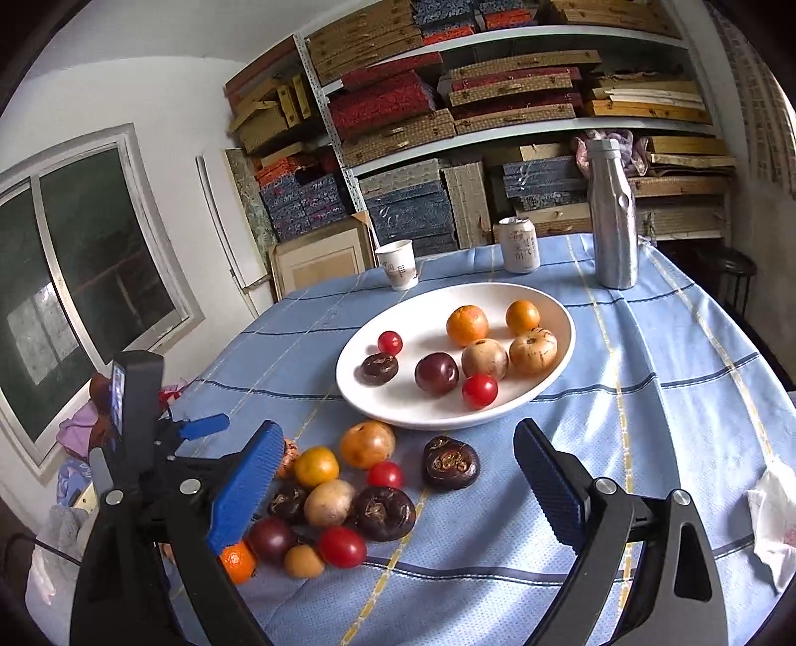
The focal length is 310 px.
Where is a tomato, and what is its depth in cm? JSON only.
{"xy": [479, 391], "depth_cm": 24.3}
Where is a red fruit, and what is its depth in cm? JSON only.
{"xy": [385, 474], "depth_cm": 21.1}
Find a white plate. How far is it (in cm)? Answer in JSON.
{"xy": [396, 402], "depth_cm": 29.6}
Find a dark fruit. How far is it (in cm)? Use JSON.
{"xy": [385, 514], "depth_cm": 18.1}
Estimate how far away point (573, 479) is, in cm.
7.0
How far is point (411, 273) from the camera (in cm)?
57.3
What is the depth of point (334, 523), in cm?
18.2
